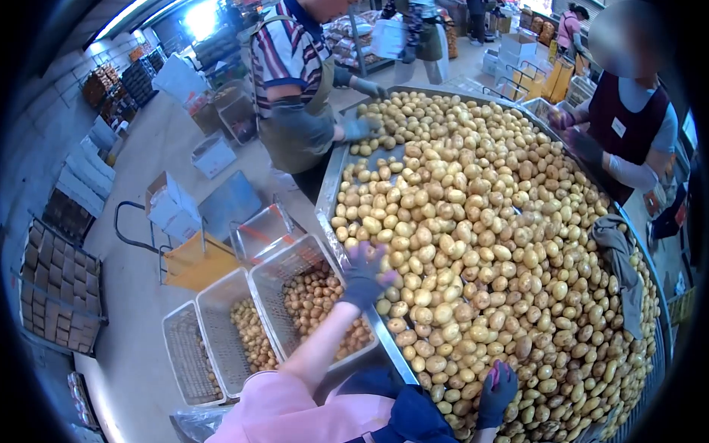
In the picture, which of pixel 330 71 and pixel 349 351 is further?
pixel 349 351

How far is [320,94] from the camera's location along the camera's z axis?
0.678 meters

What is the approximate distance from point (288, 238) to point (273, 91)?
0.537 m

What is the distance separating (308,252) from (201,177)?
73.46 inches

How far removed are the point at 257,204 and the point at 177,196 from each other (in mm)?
662

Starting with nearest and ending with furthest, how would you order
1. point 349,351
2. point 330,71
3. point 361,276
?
1. point 361,276
2. point 330,71
3. point 349,351

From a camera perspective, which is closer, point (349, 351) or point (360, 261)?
point (360, 261)

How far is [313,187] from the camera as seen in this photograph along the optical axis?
1.052m

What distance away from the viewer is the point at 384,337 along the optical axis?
47.1cm

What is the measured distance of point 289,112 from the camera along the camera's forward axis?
58.7 cm

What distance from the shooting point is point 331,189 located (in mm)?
723

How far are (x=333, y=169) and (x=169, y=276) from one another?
968 mm

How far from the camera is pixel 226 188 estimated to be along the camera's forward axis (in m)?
1.639

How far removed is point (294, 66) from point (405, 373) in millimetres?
780

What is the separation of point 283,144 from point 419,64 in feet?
4.939

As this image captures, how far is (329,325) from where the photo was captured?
40.3 cm

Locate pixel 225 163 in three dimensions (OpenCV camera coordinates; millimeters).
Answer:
(-1312, -584, 2041)

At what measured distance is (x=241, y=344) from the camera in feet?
3.191

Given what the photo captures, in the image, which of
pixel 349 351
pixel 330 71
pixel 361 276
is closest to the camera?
pixel 361 276

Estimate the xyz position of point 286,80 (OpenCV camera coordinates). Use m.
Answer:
(-0.179, -0.369, 0.510)

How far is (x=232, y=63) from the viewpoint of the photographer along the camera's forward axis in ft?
5.506

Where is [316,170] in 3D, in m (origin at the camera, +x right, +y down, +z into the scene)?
(-0.167, -0.220, 0.990)
